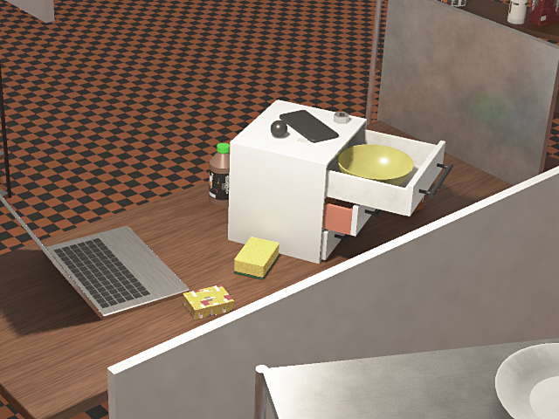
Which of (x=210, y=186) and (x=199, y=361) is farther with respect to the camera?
(x=210, y=186)

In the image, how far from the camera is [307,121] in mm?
2617

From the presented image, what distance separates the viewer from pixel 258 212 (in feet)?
8.453

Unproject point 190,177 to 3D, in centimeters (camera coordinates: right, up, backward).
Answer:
(-33.0, 11.9, -419.4)

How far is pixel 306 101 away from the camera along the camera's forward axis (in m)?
4.843

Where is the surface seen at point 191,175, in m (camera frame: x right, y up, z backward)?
(-0.329, 0.129, -4.212)

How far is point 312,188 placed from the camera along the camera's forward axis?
8.165 ft

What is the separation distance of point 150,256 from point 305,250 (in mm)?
352

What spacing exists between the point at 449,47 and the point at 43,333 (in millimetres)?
1342

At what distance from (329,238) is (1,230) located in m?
1.630

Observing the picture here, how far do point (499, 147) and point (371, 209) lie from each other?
1.768ft

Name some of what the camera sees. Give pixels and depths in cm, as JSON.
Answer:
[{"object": "bowl", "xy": [376, 163], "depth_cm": 260.2}, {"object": "phone", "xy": [308, 126], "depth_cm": 259.7}]

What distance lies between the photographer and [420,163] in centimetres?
263.7

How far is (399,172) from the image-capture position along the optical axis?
2567mm

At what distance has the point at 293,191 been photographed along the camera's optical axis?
2512 millimetres

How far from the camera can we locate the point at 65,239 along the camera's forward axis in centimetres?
261.6

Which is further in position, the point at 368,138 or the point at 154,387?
the point at 368,138

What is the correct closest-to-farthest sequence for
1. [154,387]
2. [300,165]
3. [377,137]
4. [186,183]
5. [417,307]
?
[154,387] → [417,307] → [300,165] → [377,137] → [186,183]
